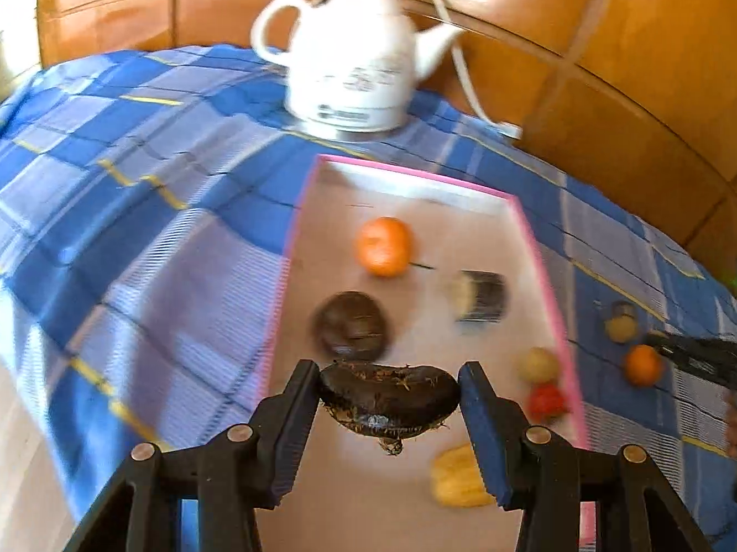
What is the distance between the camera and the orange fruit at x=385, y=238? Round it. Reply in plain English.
Measured from the camera, the orange fruit at x=385, y=238 is 22 cm away.
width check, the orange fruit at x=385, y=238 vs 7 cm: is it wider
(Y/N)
N.
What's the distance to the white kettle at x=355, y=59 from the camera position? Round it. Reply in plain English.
Along the camera's viewing axis, the white kettle at x=355, y=59 is 29 cm out.
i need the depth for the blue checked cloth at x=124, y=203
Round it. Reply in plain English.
The estimated depth of the blue checked cloth at x=124, y=203 from the camera is 21 cm.
